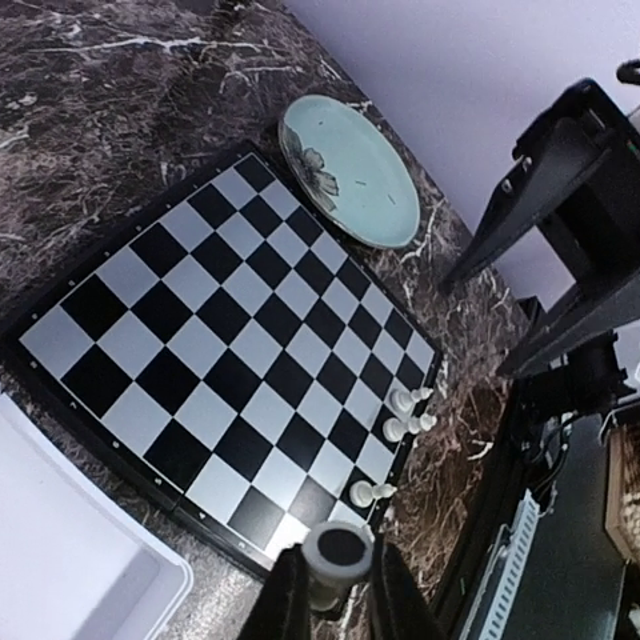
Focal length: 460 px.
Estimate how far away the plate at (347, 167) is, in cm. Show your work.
True span: about 19.4 cm
Opposite edges: (292, 103), (410, 241)
Span in the image = sqrt((410 - 292)^2 + (241 - 103)^2) = 182 px
Depth = focal length * true span / span in the image = 460 * 19.4 / 182 = 49.0 cm
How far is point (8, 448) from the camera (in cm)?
19.7
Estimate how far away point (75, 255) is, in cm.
26.5
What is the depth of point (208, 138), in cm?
37.8
